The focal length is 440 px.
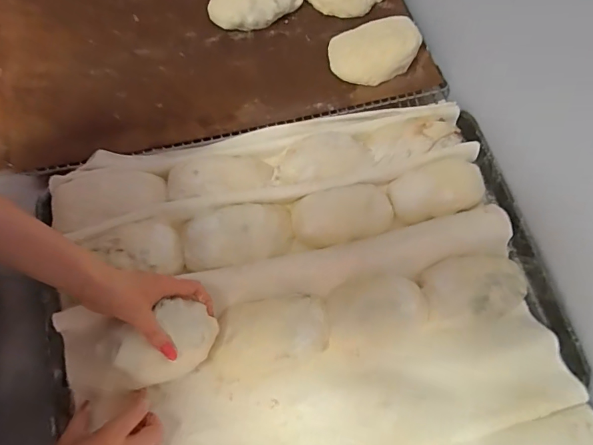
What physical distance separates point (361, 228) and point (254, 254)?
141 mm

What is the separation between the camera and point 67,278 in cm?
42.3

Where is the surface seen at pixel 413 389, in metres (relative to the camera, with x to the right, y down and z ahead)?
(0.132, 0.188, 0.509)

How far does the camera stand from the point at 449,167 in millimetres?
575

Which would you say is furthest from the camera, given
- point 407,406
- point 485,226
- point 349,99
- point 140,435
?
point 349,99

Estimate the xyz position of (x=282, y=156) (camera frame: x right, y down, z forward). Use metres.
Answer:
(-0.019, -0.089, 0.579)

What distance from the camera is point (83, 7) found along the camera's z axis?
603 millimetres

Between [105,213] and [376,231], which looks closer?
[105,213]

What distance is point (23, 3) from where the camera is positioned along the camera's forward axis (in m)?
0.588

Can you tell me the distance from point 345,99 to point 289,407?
414 mm

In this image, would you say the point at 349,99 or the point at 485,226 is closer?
the point at 485,226

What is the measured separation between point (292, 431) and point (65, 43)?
57.8cm

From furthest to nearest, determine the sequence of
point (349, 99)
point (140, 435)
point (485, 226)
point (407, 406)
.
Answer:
point (349, 99) → point (485, 226) → point (407, 406) → point (140, 435)

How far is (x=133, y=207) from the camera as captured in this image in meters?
0.519

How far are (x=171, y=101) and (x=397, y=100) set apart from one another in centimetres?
32.0

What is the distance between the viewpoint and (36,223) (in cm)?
40.8

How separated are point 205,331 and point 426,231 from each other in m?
0.305

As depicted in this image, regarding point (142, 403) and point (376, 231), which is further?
point (376, 231)

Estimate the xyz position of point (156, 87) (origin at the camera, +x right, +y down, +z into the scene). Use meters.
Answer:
(-0.195, -0.189, 0.592)

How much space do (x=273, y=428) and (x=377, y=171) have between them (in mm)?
330

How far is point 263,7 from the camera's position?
618 mm

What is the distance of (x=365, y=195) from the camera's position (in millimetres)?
564

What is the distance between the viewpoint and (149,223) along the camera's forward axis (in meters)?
0.519
